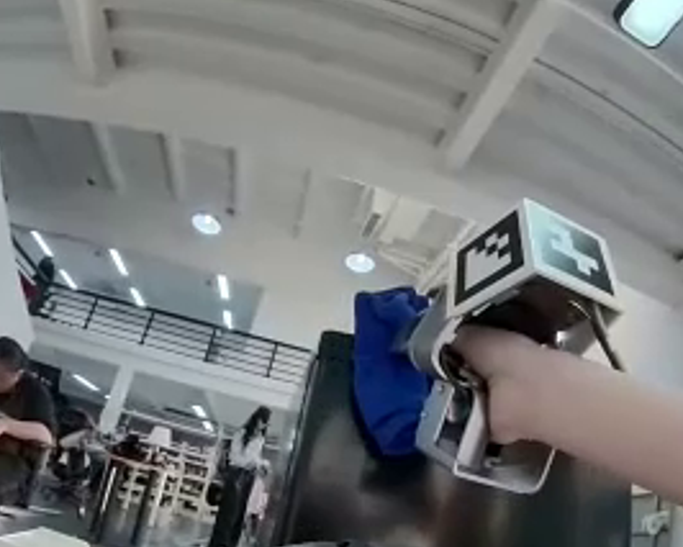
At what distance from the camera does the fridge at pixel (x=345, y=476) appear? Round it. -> Estimated at 12 inches.
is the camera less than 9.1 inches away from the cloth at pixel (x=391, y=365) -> no
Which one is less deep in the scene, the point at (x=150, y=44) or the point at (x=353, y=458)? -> The point at (x=353, y=458) is closer.
